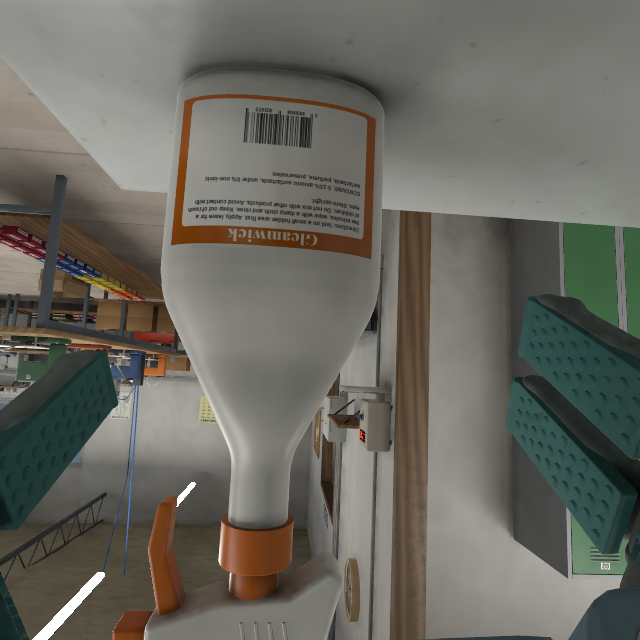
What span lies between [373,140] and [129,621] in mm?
244

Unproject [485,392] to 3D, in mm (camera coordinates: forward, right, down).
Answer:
(2365, 911, 399)

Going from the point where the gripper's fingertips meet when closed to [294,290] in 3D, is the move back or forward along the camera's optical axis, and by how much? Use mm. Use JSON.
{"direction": "forward", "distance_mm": 56}

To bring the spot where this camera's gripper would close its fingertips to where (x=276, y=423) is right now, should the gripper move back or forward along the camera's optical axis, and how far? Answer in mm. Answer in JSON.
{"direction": "forward", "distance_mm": 57}

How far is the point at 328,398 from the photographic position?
318.4 cm

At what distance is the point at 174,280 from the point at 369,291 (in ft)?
0.288

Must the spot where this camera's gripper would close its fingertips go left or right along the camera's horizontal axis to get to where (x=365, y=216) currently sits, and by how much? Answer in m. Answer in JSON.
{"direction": "right", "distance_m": 0.022}

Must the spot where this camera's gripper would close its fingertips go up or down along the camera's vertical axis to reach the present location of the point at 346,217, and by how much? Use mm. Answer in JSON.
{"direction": "up", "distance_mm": 61}

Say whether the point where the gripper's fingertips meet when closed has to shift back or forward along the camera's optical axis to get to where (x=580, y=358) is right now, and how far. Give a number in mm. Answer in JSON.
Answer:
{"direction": "back", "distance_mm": 31}

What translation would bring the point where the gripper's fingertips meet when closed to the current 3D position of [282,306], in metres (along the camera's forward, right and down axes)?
(0.056, -0.015, -0.021)

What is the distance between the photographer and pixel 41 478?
0.096m

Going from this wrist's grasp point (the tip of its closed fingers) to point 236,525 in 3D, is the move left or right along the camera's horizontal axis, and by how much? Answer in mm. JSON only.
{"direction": "left", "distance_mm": 35}

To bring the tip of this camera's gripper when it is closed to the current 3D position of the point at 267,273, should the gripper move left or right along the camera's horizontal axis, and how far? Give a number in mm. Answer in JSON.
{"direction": "left", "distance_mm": 21}

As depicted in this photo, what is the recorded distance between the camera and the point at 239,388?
18.6 centimetres

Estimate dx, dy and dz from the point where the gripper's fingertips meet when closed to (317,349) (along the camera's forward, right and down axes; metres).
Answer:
(0.062, 0.000, -0.002)

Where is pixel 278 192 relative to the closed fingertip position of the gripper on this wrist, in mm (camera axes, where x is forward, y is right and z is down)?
(59, -17, -71)

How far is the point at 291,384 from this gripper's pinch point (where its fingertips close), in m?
0.061

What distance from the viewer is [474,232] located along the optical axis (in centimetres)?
247.8

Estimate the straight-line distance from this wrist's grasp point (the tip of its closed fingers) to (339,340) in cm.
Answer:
6.6

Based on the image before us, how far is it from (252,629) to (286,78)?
242 mm
